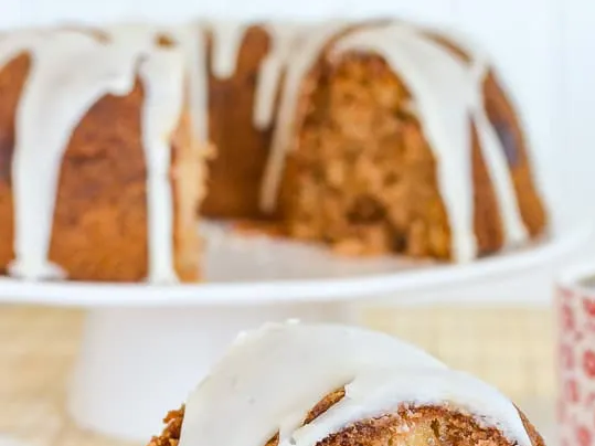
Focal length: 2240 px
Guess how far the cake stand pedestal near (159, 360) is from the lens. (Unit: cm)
Roughly 76.6 cm.
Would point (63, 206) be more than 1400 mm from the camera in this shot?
No
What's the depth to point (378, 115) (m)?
It's 0.829 m away.
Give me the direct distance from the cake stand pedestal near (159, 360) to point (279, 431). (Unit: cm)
Best guess: 34.7 cm.
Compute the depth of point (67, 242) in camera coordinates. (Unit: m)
Looks like 0.740 m.
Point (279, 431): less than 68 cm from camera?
Yes
